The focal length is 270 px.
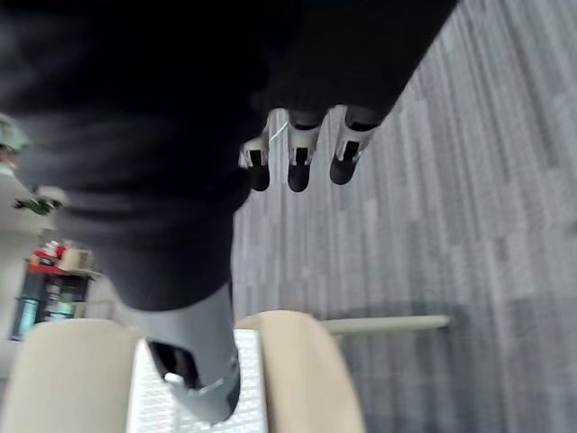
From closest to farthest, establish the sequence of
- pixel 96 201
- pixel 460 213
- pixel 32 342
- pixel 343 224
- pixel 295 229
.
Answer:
pixel 96 201
pixel 32 342
pixel 460 213
pixel 343 224
pixel 295 229

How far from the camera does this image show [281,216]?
114.3 centimetres

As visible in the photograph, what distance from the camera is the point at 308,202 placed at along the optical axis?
103.2 cm

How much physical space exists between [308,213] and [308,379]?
743mm

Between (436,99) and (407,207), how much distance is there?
294mm

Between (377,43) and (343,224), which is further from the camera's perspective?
(343,224)

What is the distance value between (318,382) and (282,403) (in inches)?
2.15

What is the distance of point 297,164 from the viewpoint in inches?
6.59

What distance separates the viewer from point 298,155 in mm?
159

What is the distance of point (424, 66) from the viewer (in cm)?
76.4

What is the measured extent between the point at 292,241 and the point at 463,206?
592 millimetres

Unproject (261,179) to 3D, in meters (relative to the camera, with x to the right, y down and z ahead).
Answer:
(-0.012, -0.028, 0.158)

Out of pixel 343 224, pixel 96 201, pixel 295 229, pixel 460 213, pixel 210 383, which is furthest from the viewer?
pixel 295 229

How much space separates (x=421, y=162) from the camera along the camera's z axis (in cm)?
71.6

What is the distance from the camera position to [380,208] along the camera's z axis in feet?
2.58

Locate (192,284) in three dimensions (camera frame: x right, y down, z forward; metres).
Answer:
(-0.021, 0.014, 0.065)

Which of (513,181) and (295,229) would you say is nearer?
(513,181)

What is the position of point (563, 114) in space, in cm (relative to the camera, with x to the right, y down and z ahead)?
(52.9, -21.3, 49.4)

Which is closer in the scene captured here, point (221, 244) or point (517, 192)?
point (221, 244)

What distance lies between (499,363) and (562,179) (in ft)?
1.18

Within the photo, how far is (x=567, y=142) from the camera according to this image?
19.06 inches

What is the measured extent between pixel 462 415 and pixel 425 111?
0.72 meters

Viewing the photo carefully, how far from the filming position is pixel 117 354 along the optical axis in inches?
20.73
